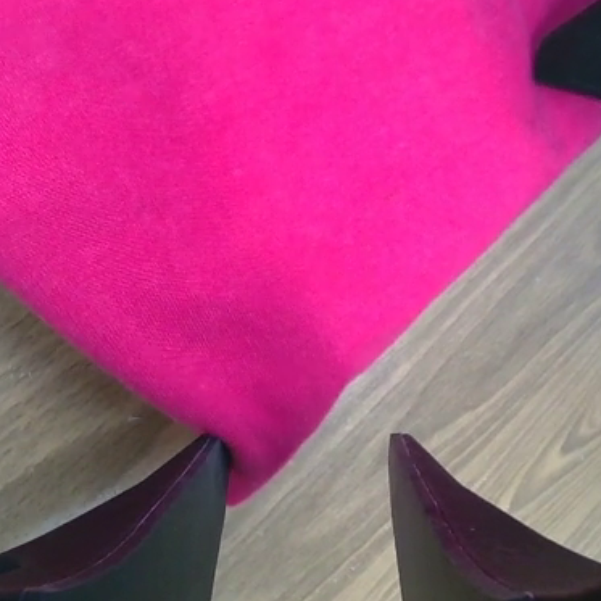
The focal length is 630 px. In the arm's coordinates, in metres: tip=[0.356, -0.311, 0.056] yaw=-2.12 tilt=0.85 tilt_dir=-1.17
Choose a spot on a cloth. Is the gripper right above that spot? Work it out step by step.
Cloth: at (226, 174)
Spot straight below the gripper: (288, 436)
Offset right in the picture ≈ -0.014 m
Offset up in the picture ≈ 0.062 m
Picture right, in the arm's axes = (cos(yaw), sin(yaw)) = (cos(-2.12), sin(-2.12)) = (-0.522, -0.853)
Picture up, in the arm's axes = (-sin(yaw), cos(yaw)) = (0.853, -0.522)
Move = offset right × picture right + offset up × picture up = -0.014 × (-0.522, -0.853) + 0.062 × (0.853, -0.522) = (0.060, -0.020) m
Target = tip + move = (0.356, -0.311) + (0.060, -0.020) = (0.416, -0.331) m
Length of the move = √(0.060² + (-0.020)²) = 0.063 m
Lined up (within 0.02 m)? 0.063 ≥ 0.02, so no
